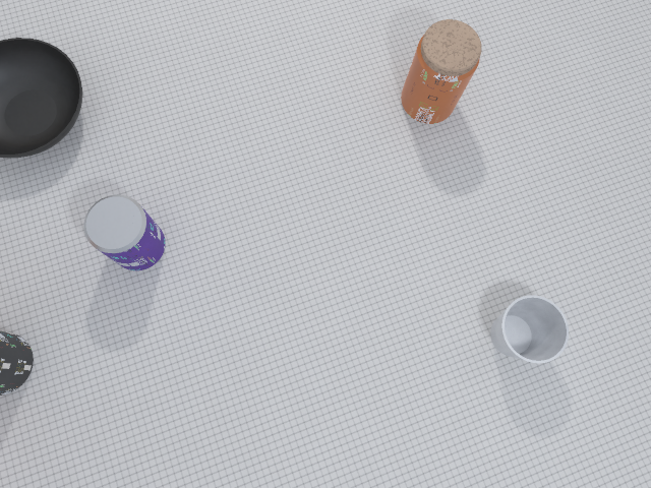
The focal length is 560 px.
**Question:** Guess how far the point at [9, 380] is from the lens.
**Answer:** 678mm

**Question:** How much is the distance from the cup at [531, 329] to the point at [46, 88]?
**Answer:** 780mm

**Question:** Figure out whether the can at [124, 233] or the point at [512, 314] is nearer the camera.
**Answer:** the can at [124, 233]

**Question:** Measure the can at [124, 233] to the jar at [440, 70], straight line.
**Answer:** 442mm

